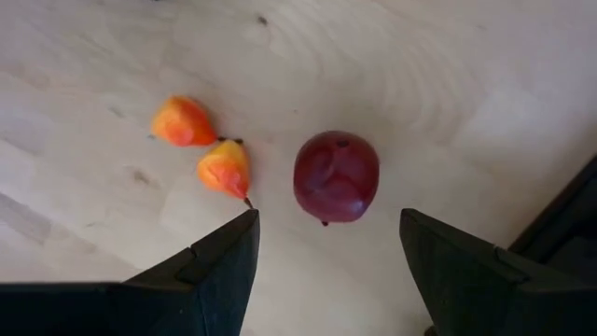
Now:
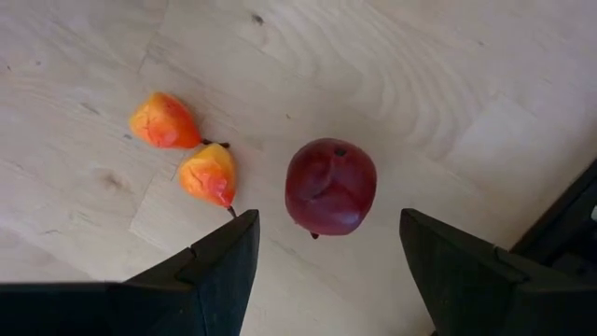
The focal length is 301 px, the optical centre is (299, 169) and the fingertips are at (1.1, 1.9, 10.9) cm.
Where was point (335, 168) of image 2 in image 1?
[338, 159]
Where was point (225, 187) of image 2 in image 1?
[239, 180]
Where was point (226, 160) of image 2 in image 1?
[239, 155]
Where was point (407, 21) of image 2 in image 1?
[405, 11]
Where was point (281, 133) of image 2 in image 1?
[289, 128]
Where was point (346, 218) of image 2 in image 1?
[351, 206]
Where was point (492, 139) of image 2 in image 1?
[499, 124]
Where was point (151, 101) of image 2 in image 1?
[169, 104]
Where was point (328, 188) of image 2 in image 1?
[332, 178]
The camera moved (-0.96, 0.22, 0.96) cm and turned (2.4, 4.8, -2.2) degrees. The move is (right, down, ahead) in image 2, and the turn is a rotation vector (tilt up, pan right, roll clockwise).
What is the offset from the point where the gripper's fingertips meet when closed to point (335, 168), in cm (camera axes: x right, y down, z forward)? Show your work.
Match in image 1: (338, 159)
Lens distortion: small
Corrected for the turn = (338, 159) rotated by (-2.4, -4.8, 2.2) degrees = (313, 173)
Parallax in x = 313 - 335 = -22 px
Pixels from centre = 313 - 299 = 14 px
Depth = (focal length × move right - pixels from centre × move ahead) / parallax = (301 × (-0.96) - 14 × 0.96) / (-22) = (-288.96 - 13.44) / (-22) = -302.4 / (-22) = 13.7 cm
Right of the camera = (x - centre x) × depth / focal length = (335 - 299) × 13.7 / 301 = 1.6 cm
Down from the camera = (y - centre y) × depth / focal length = (168 - 169) × 13.7 / 301 = 0.0 cm
Offset = (right, down, depth) - fingertips = (1.6, 0.0, 13.7) - (1.1, 1.9, 10.9) = (0.5, -1.9, 2.8) cm
Is that point where the fingertips would close? no
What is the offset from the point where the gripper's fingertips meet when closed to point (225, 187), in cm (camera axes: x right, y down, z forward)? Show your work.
Match in image 1: (239, 180)
Lens distortion: small, but there's too little parallax to triangulate reliably
Depth by eye ≈ 16.2 cm
Right of the camera = (x - centre x) × depth / focal length = (225 - 299) × 16.2 / 301 = -4.0 cm
Down from the camera = (y - centre y) × depth / focal length = (187 - 169) × 16.2 / 301 = 1.0 cm
Offset = (right, down, depth) - fingertips = (-4.0, 1.0, 16.2) - (1.1, 1.9, 10.9) = (-5.1, -0.9, 5.3) cm
Is that point where the fingertips would close? no
